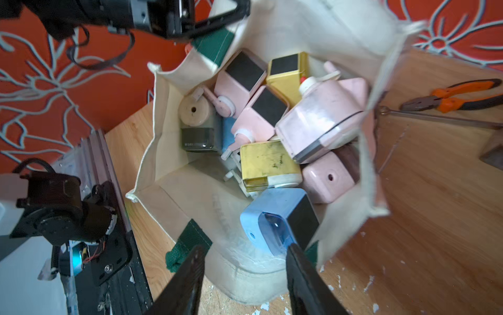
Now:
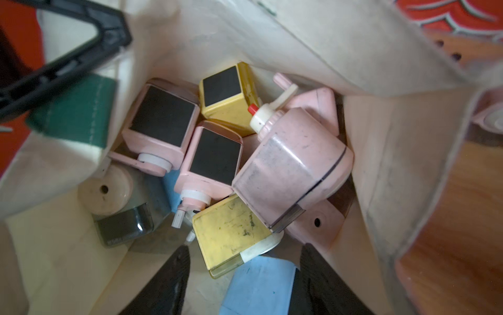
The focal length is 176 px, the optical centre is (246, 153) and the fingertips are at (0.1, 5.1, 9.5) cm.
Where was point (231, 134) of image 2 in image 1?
[282, 99]
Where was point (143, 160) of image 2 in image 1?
[220, 100]
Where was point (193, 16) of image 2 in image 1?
[281, 13]
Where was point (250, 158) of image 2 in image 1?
[293, 107]
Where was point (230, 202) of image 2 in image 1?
[269, 143]
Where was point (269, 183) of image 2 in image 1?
[302, 124]
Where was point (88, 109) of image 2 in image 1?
[219, 44]
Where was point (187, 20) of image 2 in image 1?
[276, 14]
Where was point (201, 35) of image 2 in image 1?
[281, 26]
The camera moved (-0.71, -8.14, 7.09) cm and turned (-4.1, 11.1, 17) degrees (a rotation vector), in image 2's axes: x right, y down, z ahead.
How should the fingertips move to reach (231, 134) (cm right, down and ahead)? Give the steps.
Match in image 1: (282, 99)
Lens distortion: small, but non-square pixels can throw off triangulation
Depth: about 19.1 cm
Right of the camera = (x - centre x) * depth / focal length = (231 - 246) * 19.1 / 176 = -1.6 cm
Down from the camera = (y - centre y) * depth / focal length = (134 - 153) * 19.1 / 176 = -2.1 cm
Offset = (right, down, depth) - fingertips = (-1.6, -2.1, 19.1) - (0.1, 5.1, 9.5) = (-1.7, -7.2, 9.6) cm
Between the fingers? no
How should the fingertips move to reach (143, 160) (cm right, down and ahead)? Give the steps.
Match in image 1: (220, 100)
Lens distortion: small, but non-square pixels can throw off triangulation
Depth: about 18.2 cm
Right of the camera = (x - centre x) * depth / focal length = (143 - 246) * 18.2 / 176 = -10.7 cm
Down from the camera = (y - centre y) * depth / focal length = (160 - 153) * 18.2 / 176 = 0.7 cm
Offset = (right, down, depth) - fingertips = (-10.7, 0.7, 18.2) - (0.1, 5.1, 9.5) = (-10.8, -4.4, 8.7) cm
Between the fingers? no
